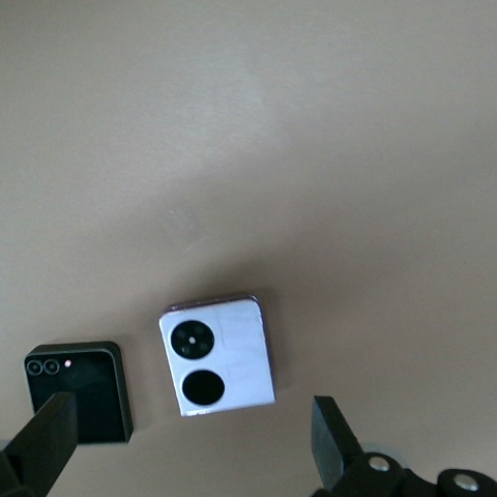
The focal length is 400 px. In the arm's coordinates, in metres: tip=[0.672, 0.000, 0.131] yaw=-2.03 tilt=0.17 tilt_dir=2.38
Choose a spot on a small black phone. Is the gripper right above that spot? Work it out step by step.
Small black phone: pixel (87, 370)
Where the gripper would land: (216, 288)
Offset right in the image ≈ -0.098 m
Offset up in the image ≈ -0.059 m
Image right, in the arm's axes = (cos(yaw), sin(yaw)) = (cos(-2.03), sin(-2.03)) = (-0.443, -0.896)
Image up, in the arm's axes = (-sin(yaw), cos(yaw)) = (0.896, -0.443)
Move = offset right × image right + offset up × image up = -0.098 × (-0.443, -0.896) + (-0.059) × (0.896, -0.443) = (-0.009, 0.114) m
Goal = tip + move = (0.672, 0.000) + (-0.009, 0.114) = (0.663, 0.114) m
Distance to move = √((-0.009)² + 0.114²) = 0.114 m
Lined up (within 0.02 m)? 0.114 ≥ 0.02, so no
